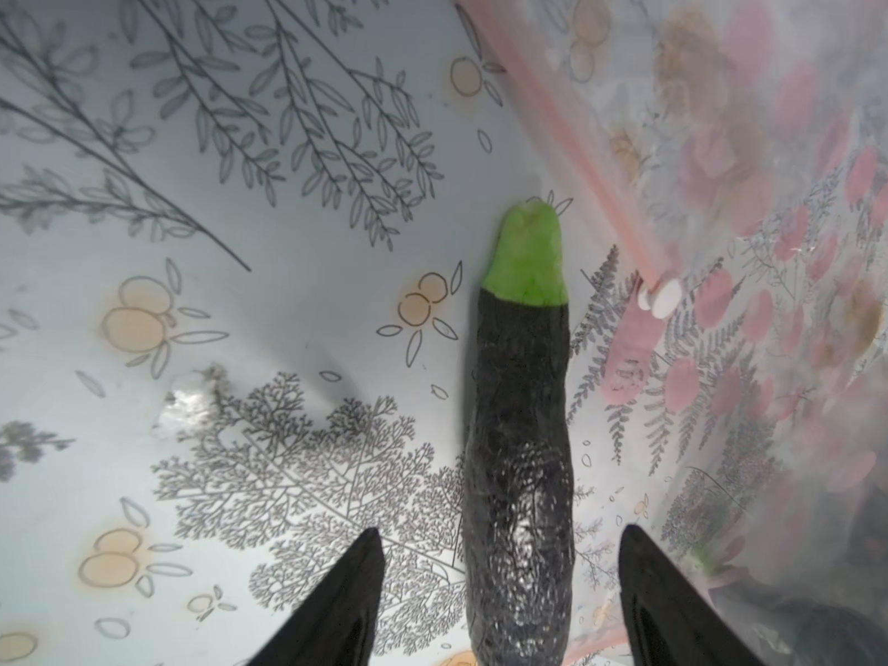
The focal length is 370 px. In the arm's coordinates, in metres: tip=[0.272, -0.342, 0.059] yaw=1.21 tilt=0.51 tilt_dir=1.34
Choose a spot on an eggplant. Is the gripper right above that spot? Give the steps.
Eggplant: at (520, 432)
Going straight down, the gripper lands at: (440, 447)
Error right in the image ≈ 0.016 m
Error up in the image ≈ 0.018 m
Image right, in the arm's axes = (cos(yaw), sin(yaw)) = (cos(1.21), sin(1.21)) = (0.353, 0.936)
Image up, in the arm's axes = (-sin(yaw), cos(yaw)) = (-0.936, 0.353)
Move = error right * image right + error up * image up = 0.016 * (0.353, 0.936) + 0.018 * (-0.936, 0.353) = (-0.011, 0.021) m
Goal = tip + move = (0.272, -0.342) + (-0.011, 0.021) = (0.261, -0.321) m
Length of the move = sqrt((-0.011)^2 + 0.021^2) = 0.024 m
Lined up (within 0.02 m)? 0.024 >= 0.02, so no
